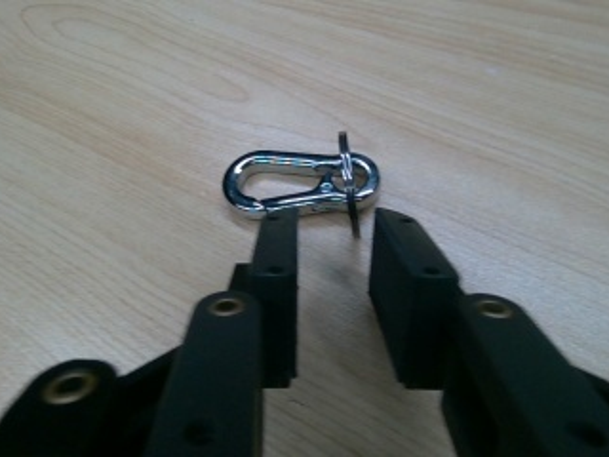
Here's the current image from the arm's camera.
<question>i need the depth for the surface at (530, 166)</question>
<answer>0.128 m.</answer>
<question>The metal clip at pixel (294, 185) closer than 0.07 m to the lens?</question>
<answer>No.</answer>
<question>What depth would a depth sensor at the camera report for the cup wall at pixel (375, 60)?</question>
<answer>I can't spot any cup wall.</answer>
